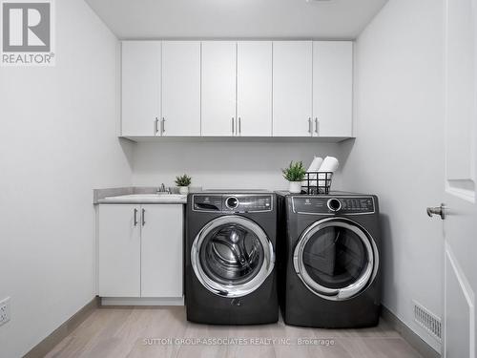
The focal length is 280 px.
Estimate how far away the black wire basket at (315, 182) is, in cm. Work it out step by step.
Endpoints: (302, 182), (331, 182)
Actual span ≈ 23.6 cm
Span in pixels = 331 - 302 = 29 px
Distance from the camera = focal length * actual span / span in pixels = 280 * 23.6 / 29 = 227.9 cm
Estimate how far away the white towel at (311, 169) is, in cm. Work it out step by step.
Endpoints: (315, 156), (307, 186)
Actual span ≈ 26.6 cm
Span in pixels = sqrt((315 - 307)^2 + (186 - 156)^2) = 31 px
Distance from the camera = focal length * actual span / span in pixels = 280 * 26.6 / 31 = 240.3 cm
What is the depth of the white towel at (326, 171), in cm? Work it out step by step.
Endpoints: (333, 156), (320, 186)
Actual span ≈ 26.0 cm
Span in pixels = sqrt((333 - 320)^2 + (186 - 156)^2) = 33 px
Distance from the camera = focal length * actual span / span in pixels = 280 * 26.0 / 33 = 220.6 cm
